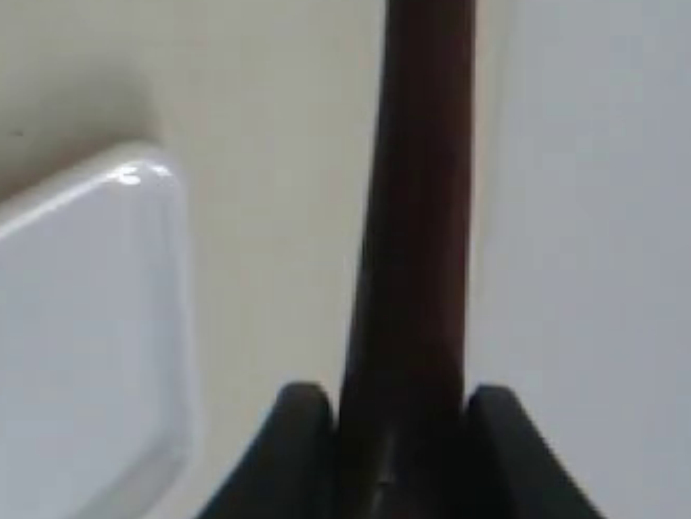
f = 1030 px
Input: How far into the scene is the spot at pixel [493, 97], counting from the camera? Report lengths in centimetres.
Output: About 59 cm.
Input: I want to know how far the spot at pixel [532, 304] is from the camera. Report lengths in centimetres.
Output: It's roughly 67 cm from the lens.
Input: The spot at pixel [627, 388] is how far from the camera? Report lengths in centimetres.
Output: That's 65 cm.
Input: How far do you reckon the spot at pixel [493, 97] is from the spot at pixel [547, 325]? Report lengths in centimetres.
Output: Close to 16 cm.
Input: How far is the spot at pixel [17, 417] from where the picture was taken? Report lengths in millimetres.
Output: Roughly 385 mm from the viewpoint.
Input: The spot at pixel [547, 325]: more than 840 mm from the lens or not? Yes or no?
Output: no
